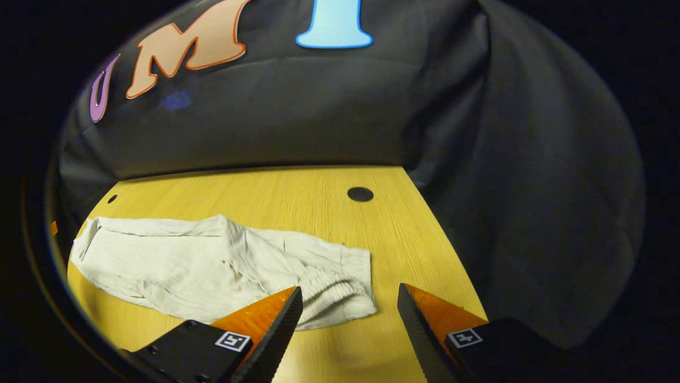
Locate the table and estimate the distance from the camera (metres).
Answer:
(323,201), 0.394 metres

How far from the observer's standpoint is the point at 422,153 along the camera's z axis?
1.747 ft

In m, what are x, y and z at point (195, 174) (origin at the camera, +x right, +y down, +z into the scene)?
(-0.435, -0.069, 0.494)

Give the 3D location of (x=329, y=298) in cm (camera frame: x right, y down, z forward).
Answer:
(-1.2, 12.6, 18.4)

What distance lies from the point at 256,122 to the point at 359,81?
0.851 ft

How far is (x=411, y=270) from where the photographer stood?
9.94 inches

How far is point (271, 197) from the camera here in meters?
0.399

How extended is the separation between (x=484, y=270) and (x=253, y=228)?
70.4 centimetres

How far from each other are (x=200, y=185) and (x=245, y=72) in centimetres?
33.7

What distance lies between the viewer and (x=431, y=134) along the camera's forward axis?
1.634 feet

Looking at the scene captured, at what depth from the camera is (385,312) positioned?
19.3 cm

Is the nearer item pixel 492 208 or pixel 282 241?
pixel 282 241

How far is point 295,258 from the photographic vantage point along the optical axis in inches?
9.92

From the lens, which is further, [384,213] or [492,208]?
[492,208]

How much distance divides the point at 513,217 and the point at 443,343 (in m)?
0.571

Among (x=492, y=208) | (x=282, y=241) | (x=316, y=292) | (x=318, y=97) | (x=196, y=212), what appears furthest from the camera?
(x=492, y=208)

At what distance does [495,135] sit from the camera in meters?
0.439

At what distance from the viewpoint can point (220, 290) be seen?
7.56 inches
